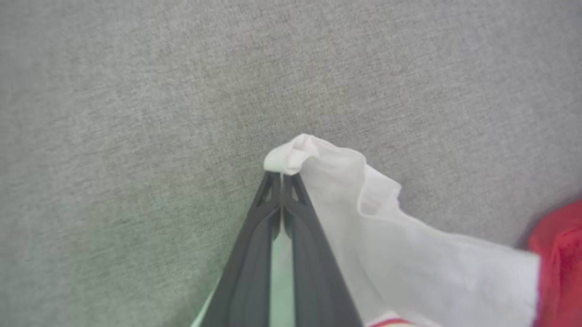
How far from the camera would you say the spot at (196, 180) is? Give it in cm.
That's 10.5 centimeters.
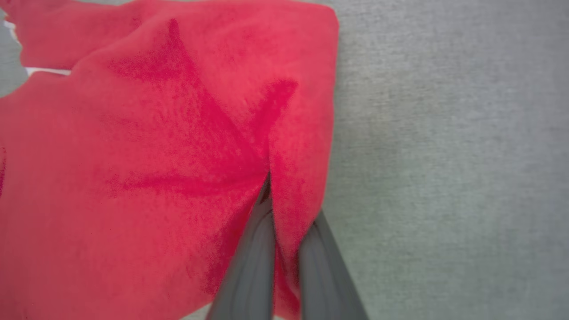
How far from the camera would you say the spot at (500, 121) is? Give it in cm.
That's 10.6 centimeters.
